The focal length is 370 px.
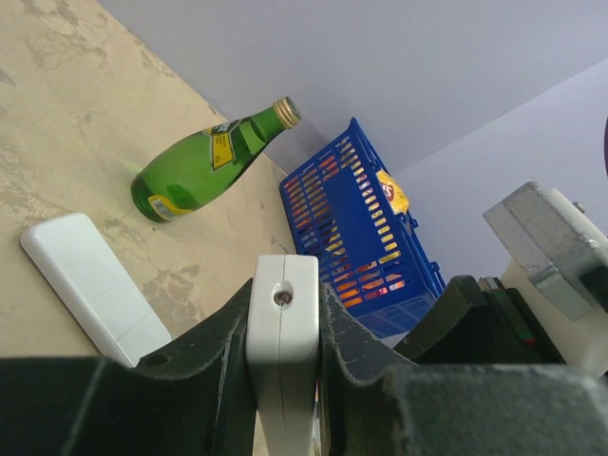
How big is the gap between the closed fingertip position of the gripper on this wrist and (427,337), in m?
0.087

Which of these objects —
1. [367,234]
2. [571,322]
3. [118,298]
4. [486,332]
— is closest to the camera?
[571,322]

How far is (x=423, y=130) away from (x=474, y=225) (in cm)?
25.7

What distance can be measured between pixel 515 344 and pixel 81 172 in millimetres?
359

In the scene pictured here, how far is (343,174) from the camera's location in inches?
27.56

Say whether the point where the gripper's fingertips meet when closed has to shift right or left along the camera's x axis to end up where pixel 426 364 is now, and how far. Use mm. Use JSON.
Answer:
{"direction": "right", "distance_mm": 69}

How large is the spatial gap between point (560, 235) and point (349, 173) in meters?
0.578

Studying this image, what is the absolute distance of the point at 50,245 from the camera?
0.839 ft

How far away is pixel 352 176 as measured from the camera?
684 mm

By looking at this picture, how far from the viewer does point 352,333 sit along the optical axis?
0.093 metres

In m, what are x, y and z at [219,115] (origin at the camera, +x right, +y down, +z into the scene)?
(-0.168, -0.216, 0.689)

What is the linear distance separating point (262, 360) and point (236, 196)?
1.674 feet

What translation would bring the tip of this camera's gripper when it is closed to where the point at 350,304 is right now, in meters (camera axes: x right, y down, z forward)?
(0.074, 0.097, 0.464)

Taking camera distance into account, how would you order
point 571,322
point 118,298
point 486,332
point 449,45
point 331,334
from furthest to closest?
point 449,45 → point 118,298 → point 486,332 → point 571,322 → point 331,334

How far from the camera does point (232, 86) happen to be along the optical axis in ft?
2.151

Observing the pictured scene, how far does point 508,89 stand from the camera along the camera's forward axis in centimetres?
85.1

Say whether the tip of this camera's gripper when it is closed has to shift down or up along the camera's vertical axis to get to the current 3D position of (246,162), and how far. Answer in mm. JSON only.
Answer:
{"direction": "up", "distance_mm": 91}

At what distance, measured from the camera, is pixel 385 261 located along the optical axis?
1.953 ft

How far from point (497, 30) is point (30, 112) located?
77.0 centimetres

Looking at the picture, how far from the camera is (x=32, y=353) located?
231 millimetres

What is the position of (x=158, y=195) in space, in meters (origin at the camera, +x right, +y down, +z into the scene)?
(-0.150, -0.035, 0.365)

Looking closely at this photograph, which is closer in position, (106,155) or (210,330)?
(210,330)

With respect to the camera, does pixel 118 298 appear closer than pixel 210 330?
No

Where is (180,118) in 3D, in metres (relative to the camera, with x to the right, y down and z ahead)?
(-0.193, -0.168, 0.547)

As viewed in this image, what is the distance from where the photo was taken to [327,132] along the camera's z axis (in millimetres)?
814

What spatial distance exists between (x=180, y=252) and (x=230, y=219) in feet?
0.456

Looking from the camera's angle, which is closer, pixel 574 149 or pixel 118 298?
pixel 118 298
